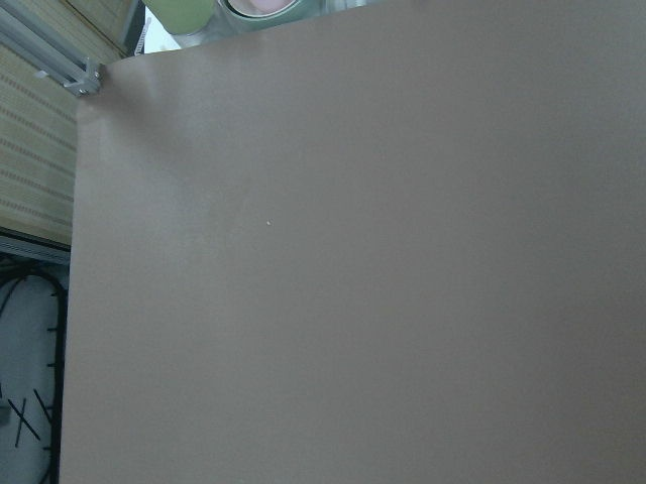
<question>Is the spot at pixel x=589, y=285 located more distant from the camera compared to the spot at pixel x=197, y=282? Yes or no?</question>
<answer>No</answer>
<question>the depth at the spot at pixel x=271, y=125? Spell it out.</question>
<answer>Forty-eight centimetres</answer>
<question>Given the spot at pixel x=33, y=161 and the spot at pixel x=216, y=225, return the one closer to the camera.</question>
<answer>The spot at pixel x=216, y=225</answer>
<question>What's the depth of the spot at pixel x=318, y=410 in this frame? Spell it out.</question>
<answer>Forty-one centimetres</answer>
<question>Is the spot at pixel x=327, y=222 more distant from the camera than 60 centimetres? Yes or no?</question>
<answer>No</answer>
